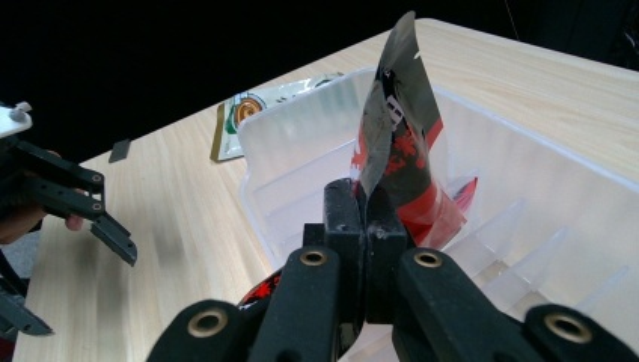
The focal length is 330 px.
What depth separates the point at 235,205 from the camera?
1.008ft

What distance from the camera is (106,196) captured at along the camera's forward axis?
0.362 metres

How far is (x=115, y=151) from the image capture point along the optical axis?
0.429 metres

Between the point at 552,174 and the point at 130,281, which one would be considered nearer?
the point at 552,174

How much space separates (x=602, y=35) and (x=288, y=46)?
0.972 meters

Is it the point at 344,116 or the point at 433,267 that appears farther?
the point at 344,116

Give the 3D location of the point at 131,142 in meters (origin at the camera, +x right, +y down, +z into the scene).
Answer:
(-0.254, -0.052, 0.442)

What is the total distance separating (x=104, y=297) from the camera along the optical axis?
0.857 ft

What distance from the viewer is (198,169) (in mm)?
362

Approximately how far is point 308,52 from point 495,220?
1014 mm

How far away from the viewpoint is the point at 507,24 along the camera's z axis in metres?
1.191

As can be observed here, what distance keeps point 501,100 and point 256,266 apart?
0.299 m

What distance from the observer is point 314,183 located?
23.5cm

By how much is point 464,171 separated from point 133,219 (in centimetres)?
30.4

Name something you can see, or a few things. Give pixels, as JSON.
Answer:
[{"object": "clear plastic bin", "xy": [528, 174]}]

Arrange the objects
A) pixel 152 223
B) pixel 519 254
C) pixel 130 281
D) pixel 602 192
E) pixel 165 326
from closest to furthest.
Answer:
pixel 602 192 → pixel 519 254 → pixel 165 326 → pixel 130 281 → pixel 152 223

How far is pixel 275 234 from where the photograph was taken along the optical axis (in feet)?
0.680

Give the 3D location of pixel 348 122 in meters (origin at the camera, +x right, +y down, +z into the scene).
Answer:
(0.024, -0.047, 0.268)
